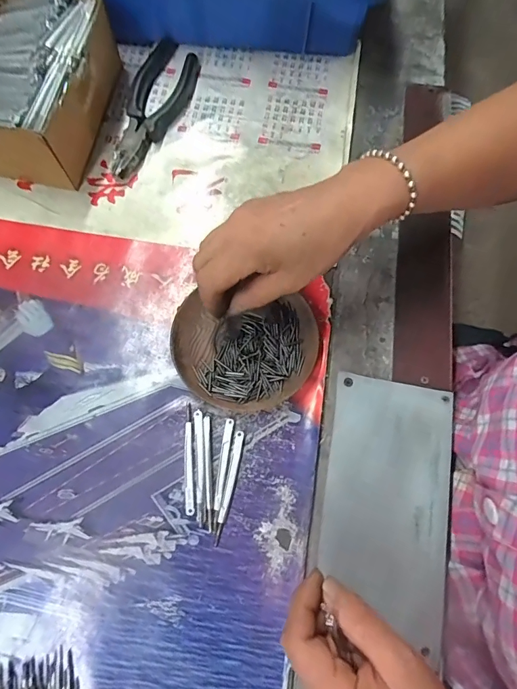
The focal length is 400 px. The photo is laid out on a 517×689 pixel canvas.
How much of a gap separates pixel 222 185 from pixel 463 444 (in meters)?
0.322

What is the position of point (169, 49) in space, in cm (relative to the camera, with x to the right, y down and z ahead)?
(-9.4, -31.2, 42.8)

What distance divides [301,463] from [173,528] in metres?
0.110

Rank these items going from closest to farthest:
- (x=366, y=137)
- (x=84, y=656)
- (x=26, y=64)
(x=84, y=656), (x=26, y=64), (x=366, y=137)

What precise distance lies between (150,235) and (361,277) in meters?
0.199

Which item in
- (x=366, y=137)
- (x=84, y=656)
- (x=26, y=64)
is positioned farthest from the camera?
(x=366, y=137)

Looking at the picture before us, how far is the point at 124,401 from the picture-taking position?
13.12 inches

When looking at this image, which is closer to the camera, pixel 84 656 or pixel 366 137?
pixel 84 656

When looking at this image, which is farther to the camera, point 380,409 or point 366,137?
point 366,137

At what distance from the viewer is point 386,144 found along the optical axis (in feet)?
1.345

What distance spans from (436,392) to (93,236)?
0.331 metres

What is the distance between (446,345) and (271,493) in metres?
0.206

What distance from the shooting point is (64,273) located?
36.3 cm

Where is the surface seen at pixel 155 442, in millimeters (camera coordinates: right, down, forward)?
(-83, 79, 327)

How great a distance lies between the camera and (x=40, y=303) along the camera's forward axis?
0.354 metres

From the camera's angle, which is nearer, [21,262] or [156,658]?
[156,658]

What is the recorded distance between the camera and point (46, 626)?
0.289 metres

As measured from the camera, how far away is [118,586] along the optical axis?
0.976 feet

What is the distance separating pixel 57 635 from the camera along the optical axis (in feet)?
0.945

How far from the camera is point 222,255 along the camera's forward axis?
0.891 feet

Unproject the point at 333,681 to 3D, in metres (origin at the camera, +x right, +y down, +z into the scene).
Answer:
(0.041, 0.183, 0.220)

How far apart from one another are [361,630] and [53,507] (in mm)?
233

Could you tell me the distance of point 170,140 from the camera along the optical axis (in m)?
0.400
